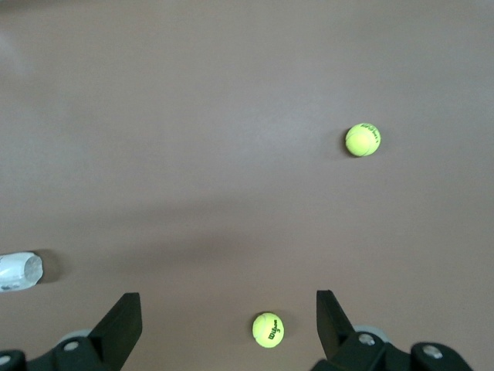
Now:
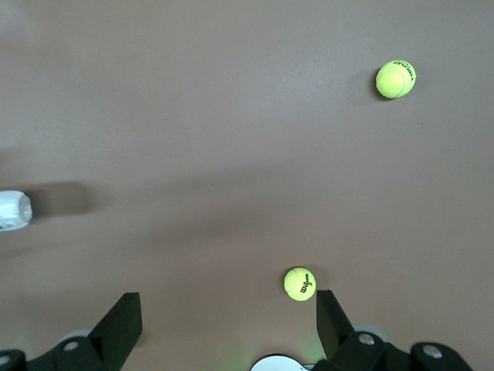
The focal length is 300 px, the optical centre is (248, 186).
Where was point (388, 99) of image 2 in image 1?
[356, 156]
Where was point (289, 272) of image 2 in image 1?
[258, 317]
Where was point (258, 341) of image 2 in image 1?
out of view
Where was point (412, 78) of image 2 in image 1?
[377, 140]
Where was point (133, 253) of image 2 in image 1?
[98, 292]
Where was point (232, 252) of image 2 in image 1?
[202, 294]
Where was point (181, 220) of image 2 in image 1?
[152, 259]
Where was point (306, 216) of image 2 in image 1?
[277, 261]
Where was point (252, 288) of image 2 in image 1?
[219, 333]
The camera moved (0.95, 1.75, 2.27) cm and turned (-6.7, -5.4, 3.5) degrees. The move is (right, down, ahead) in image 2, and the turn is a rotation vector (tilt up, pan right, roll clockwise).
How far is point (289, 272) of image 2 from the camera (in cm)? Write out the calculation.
In image 1: (258, 317)
Lens distortion: small
Without the rotation = (258, 317) rotated by (6.7, 5.4, -3.5) degrees = (292, 276)
Parallax in y = 276 - 272 = 4 px, too small to triangulate
Depth ≈ 68.4 cm
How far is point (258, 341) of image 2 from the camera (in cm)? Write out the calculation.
In image 1: out of view, so can't triangulate
Depth ≈ 73.0 cm
